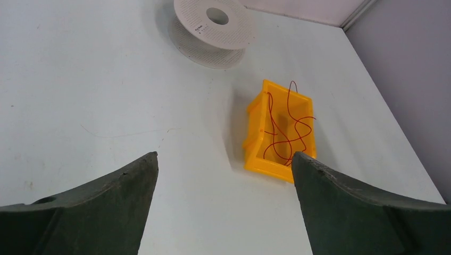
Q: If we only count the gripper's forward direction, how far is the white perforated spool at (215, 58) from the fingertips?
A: 395 mm
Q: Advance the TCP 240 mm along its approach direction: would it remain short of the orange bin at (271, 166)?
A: No
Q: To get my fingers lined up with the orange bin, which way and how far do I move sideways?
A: 82 mm right
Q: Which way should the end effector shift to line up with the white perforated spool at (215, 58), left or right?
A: Left
